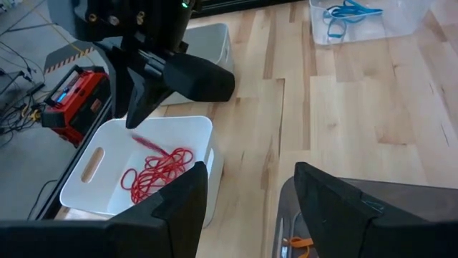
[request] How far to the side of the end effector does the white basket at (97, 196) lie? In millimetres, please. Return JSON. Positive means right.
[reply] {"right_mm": -212}
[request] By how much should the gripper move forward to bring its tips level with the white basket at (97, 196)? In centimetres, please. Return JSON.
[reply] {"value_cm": 19.6}
